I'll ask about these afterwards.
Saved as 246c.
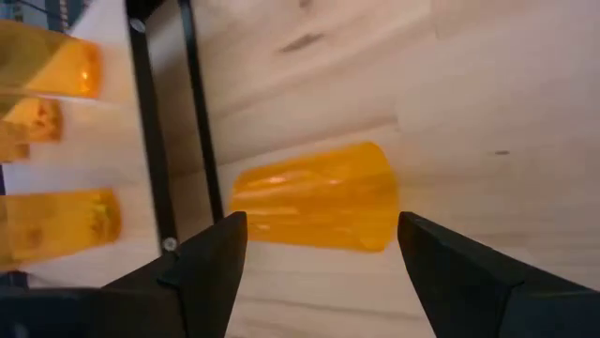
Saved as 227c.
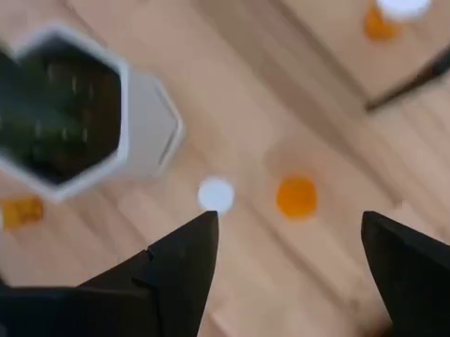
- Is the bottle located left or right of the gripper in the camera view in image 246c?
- left
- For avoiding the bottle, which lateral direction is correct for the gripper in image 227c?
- left
